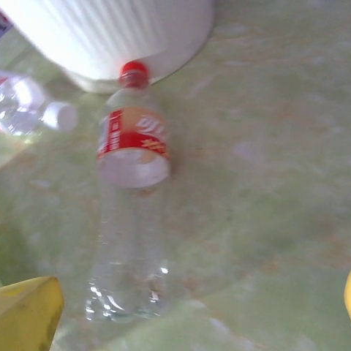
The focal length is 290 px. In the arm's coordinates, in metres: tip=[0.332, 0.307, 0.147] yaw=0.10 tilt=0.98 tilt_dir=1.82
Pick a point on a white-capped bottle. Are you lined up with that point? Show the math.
White-capped bottle: at (9, 102)
Where the gripper would land if lowered straight down: (244, 316)
Gap right in the picture: about -0.224 m
Gap up in the picture: about 0.208 m
Picture right, in the arm's axes = (cos(yaw), sin(yaw)) = (cos(0.10), sin(0.10)) = (0.995, 0.100)
Picture up, in the arm's axes = (-sin(yaw), cos(yaw)) = (-0.100, 0.995)
Move = gap right * picture right + gap up * picture up = -0.224 * (0.995, 0.100) + 0.208 * (-0.100, 0.995) = (-0.244, 0.185) m
Goal = tip + move = (0.332, 0.307) + (-0.244, 0.185) = (0.088, 0.492) m
Length of the move = sqrt((-0.244)^2 + 0.185^2) = 0.306 m
Lined up (within 0.02 m)? 0.306 >= 0.02, so no
